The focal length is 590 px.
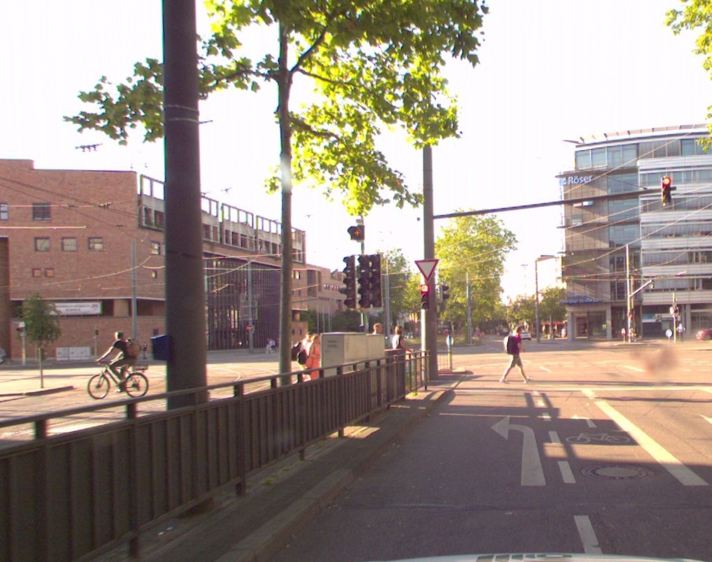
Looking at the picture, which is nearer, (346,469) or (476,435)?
(346,469)

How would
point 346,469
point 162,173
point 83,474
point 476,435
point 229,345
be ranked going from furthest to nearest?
1. point 229,345
2. point 476,435
3. point 346,469
4. point 162,173
5. point 83,474

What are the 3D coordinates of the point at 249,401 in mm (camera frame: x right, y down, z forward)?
(-879, 1066, 5634)

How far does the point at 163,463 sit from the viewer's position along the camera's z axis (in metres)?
4.43

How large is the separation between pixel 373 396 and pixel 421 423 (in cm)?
99

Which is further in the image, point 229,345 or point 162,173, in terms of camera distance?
point 229,345

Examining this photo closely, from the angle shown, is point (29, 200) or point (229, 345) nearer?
point (29, 200)

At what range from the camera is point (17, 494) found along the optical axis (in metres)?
3.35

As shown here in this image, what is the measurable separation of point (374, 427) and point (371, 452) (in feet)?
5.92

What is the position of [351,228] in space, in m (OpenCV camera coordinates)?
(0.03, -1.30, 15.88)

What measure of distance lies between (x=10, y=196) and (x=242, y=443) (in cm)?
7753

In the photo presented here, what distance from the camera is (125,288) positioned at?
72942 mm

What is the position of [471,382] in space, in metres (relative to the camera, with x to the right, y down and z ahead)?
(3.55, 3.05, 17.77)

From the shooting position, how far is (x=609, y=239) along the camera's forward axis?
69619 millimetres

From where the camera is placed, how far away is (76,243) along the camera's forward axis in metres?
73.7

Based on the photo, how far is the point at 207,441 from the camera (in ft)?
16.5

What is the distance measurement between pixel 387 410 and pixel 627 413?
4.37 meters

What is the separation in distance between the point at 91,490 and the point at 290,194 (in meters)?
5.32

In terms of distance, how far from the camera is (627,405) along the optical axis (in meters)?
10.6

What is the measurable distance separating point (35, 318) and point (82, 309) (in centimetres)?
633

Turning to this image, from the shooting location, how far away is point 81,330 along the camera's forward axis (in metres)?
73.0

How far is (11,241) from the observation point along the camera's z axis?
244 feet

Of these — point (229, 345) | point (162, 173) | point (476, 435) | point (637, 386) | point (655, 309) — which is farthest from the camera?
point (229, 345)
